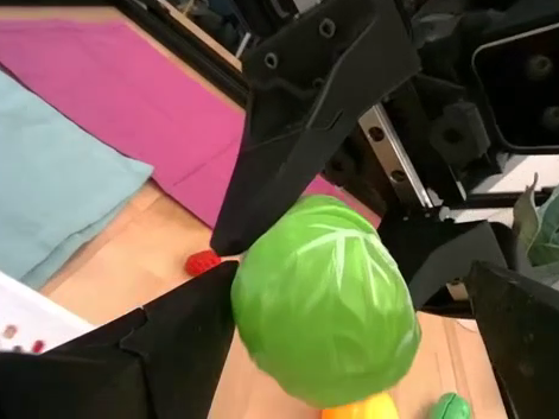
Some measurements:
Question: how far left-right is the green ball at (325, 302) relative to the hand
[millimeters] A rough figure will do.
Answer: 7 mm left

